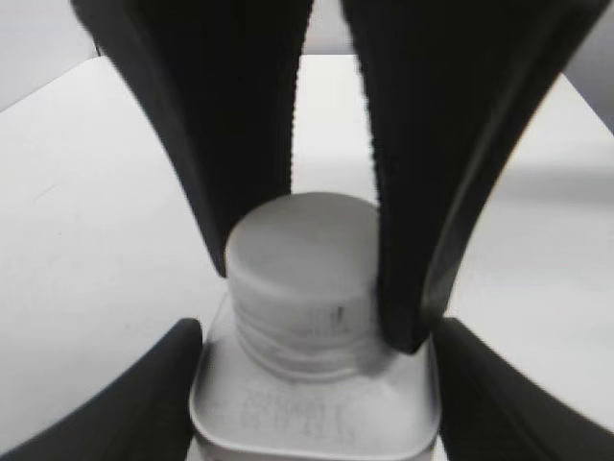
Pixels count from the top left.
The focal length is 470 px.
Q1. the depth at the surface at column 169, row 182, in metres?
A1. About 0.356 metres

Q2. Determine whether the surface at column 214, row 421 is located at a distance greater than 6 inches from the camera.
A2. No

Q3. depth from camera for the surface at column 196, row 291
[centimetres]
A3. About 25.9 centimetres

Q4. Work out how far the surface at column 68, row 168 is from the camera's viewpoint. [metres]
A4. About 0.383 metres

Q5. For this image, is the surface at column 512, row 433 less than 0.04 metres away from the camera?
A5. No

